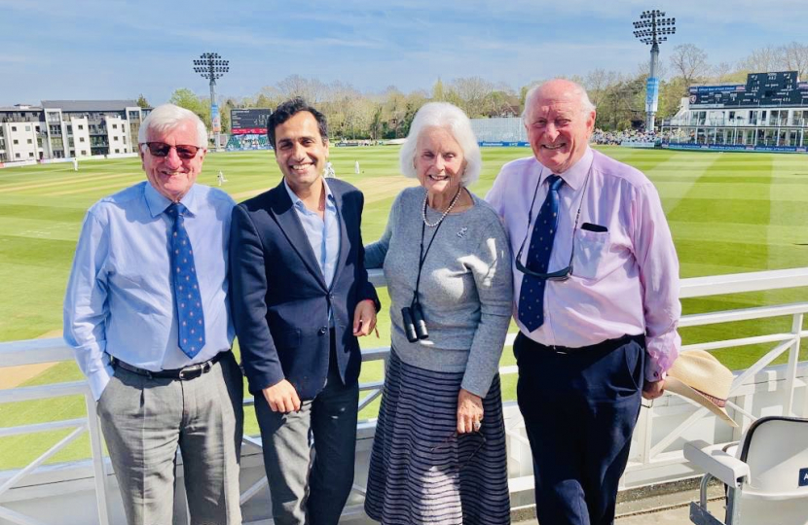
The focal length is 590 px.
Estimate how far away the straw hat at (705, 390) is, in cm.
190.2
